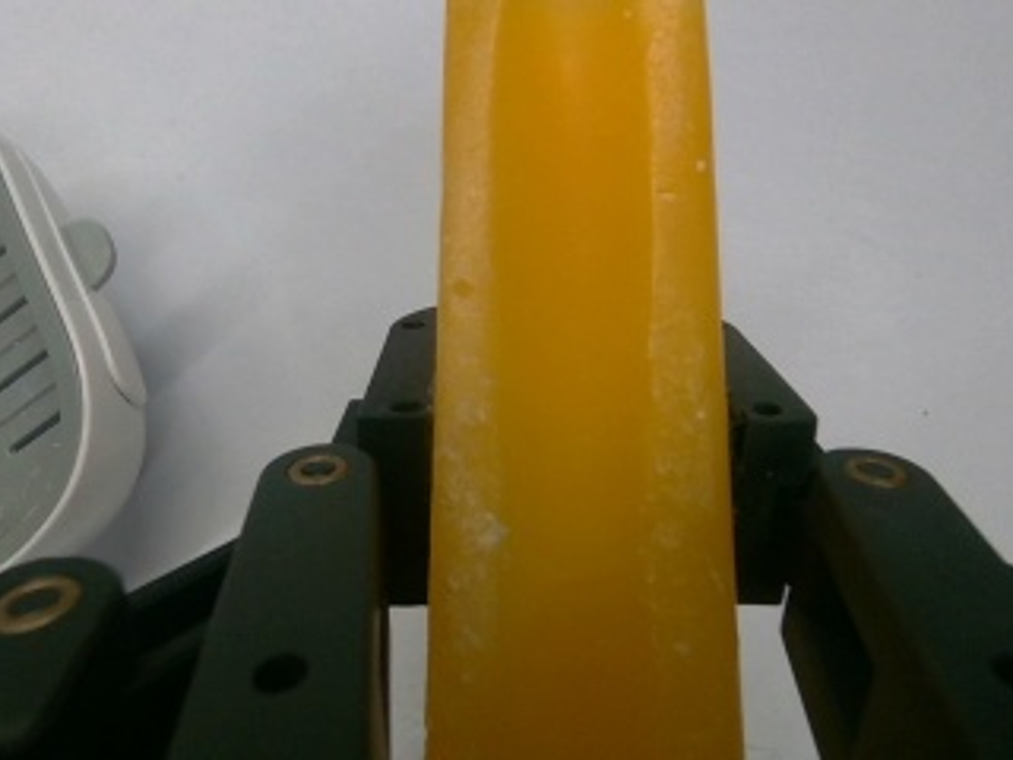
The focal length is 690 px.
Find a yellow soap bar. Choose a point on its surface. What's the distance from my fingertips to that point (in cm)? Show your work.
Where the fingertips would meet: at (543, 350), depth ≈ 10.8 cm
Yellow soap bar: at (580, 571), depth ≈ 7.0 cm
Forward = object depth − fingertip depth = 7.0 − 10.8 = -3.8 cm
Right of the fingertips ≈ 0.2 cm
Down from the fingertips ≈ 2.4 cm
Distance = √(forward² + right² + down²) = √((-3.8)² + 0.2² + 2.4²) = 4.5 cm
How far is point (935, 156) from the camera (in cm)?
22.5
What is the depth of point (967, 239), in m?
0.217
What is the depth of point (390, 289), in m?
0.215
